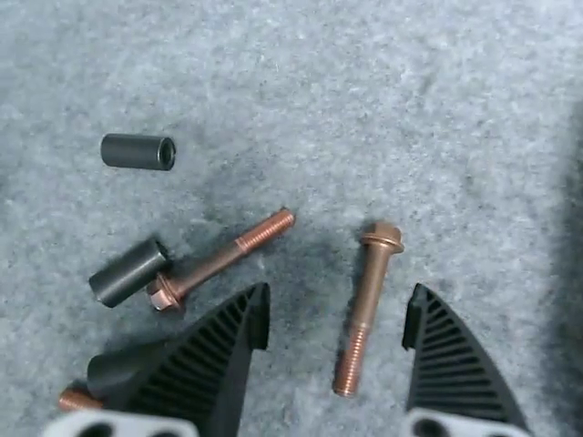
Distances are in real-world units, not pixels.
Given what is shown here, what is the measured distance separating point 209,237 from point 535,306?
14.6 cm

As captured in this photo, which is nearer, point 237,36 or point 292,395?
point 292,395

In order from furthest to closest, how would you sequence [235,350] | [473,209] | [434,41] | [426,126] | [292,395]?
[434,41]
[426,126]
[473,209]
[292,395]
[235,350]

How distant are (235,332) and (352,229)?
98 mm

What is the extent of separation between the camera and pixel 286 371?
0.557 ft

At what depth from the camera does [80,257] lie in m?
0.201

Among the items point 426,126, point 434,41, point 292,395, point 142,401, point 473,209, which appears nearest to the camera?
point 142,401

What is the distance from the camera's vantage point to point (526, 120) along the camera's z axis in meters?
0.207

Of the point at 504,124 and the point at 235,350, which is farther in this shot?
the point at 504,124

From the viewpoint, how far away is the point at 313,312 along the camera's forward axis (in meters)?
0.178

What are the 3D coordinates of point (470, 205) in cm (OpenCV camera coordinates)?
(7.8, -0.6, 19.1)

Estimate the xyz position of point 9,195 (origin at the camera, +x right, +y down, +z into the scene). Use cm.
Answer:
(-15.6, -1.3, 22.0)

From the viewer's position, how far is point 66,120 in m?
0.236

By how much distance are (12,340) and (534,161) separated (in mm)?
258

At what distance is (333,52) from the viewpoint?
23.7cm

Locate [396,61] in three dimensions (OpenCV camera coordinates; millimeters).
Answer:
(53, -88, 230)

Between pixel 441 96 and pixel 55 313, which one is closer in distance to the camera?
pixel 55 313

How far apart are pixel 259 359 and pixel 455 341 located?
97 millimetres

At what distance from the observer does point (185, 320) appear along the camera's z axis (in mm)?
183

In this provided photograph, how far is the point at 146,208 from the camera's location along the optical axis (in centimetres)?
20.8

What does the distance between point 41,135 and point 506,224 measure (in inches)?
9.82

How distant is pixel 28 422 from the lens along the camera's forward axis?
0.173 metres

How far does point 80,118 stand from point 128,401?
20.6cm
